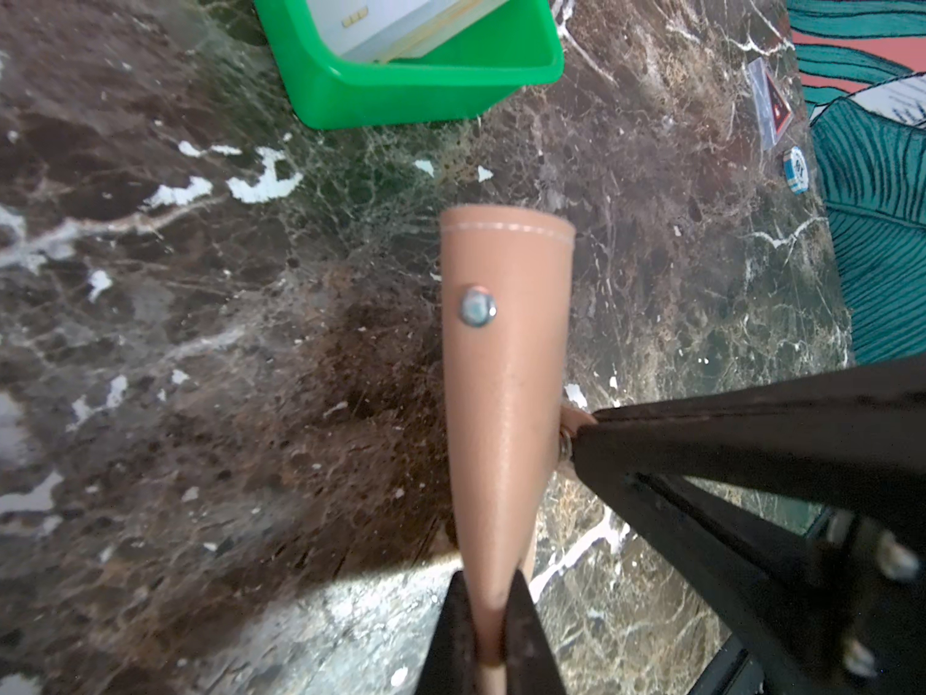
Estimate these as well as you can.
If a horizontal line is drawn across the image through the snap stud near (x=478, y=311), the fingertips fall below it.
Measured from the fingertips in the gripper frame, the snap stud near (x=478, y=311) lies 0.0 centimetres left, 6.3 centimetres up and 0.4 centimetres forward.
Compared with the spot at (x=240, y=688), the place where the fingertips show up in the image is higher.
